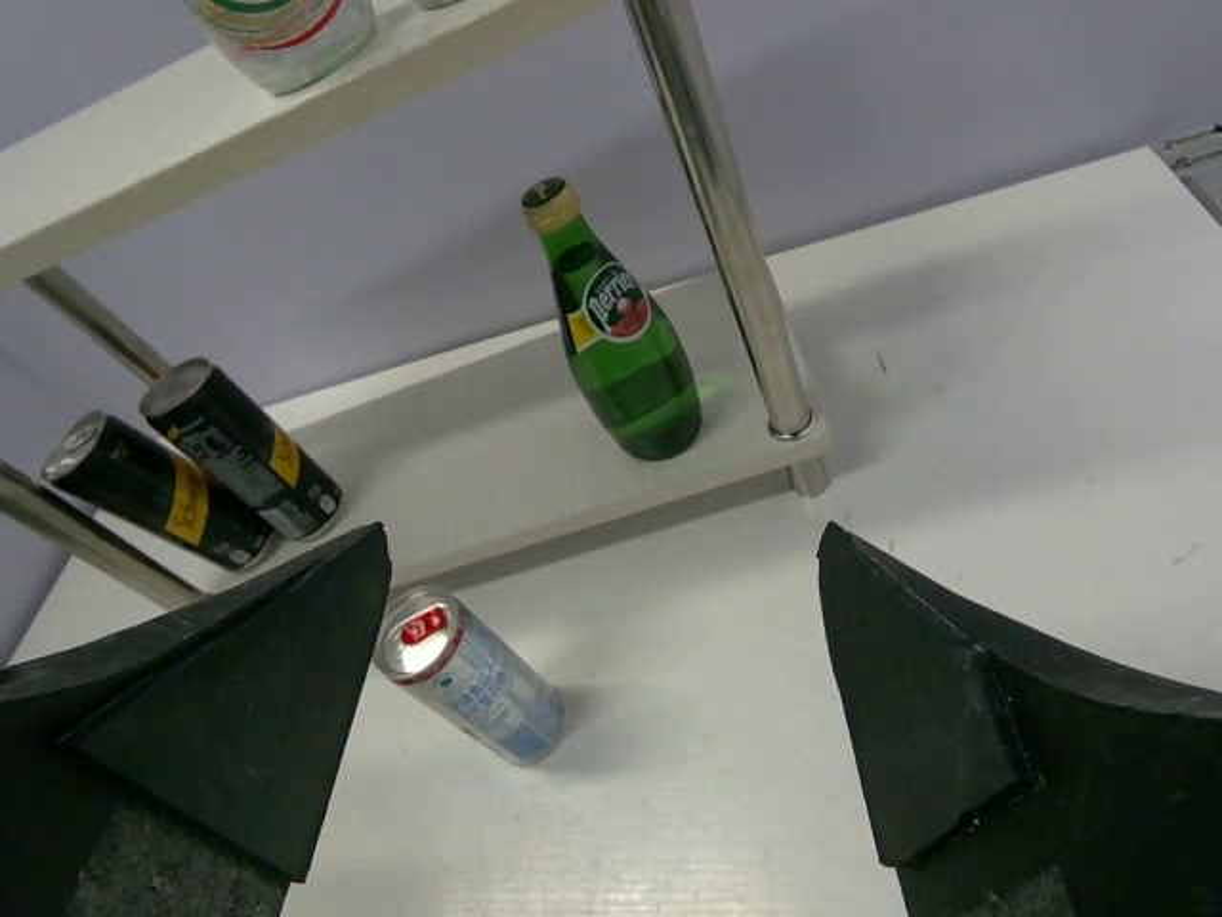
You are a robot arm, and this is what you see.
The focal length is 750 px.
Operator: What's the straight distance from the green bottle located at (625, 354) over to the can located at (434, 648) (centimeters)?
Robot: 18.7
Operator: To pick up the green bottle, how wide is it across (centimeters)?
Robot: 5.6
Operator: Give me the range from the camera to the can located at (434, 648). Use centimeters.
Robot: 37.4
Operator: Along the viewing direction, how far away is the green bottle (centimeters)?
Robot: 42.3
